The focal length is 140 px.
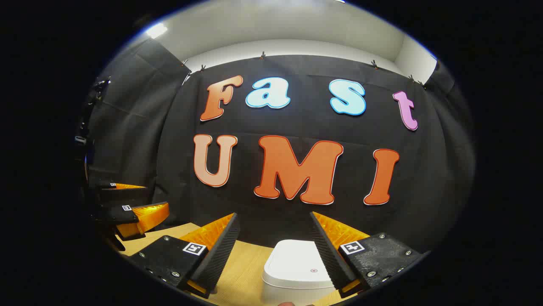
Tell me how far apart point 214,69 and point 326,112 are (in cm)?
77.5

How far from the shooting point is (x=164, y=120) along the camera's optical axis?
0.584 meters

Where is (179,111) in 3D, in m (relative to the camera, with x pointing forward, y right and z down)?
(0.625, -0.556, -0.305)

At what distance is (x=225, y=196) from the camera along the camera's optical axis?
61.8 centimetres

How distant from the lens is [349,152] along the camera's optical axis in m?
0.472

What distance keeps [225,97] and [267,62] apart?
32.4 centimetres

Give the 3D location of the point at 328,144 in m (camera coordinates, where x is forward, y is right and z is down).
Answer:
(0.490, 0.213, -0.054)

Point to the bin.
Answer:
(296, 263)

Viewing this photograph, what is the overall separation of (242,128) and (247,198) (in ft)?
1.176

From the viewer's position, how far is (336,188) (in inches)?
19.21

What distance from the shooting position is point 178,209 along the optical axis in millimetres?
645

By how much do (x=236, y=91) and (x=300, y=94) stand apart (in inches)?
12.99

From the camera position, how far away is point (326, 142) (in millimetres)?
492

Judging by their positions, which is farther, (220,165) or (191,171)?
(191,171)

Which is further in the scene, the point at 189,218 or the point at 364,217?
the point at 189,218

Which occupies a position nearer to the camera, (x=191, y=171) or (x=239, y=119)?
(x=239, y=119)

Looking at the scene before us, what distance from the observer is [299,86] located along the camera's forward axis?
0.528m

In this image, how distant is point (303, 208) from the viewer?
0.522 meters
